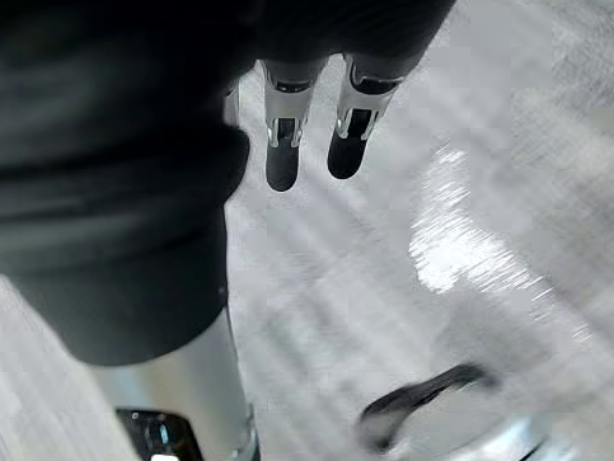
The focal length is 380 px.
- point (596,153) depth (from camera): 59.1 centimeters
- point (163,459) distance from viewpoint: 8.4 centimeters
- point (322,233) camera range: 60.6 centimeters
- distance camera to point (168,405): 7.6 centimeters
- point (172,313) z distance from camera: 7.2 centimeters
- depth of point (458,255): 58.0 centimeters
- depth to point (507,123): 61.1 centimeters
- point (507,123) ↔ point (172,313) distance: 64.7 centimeters
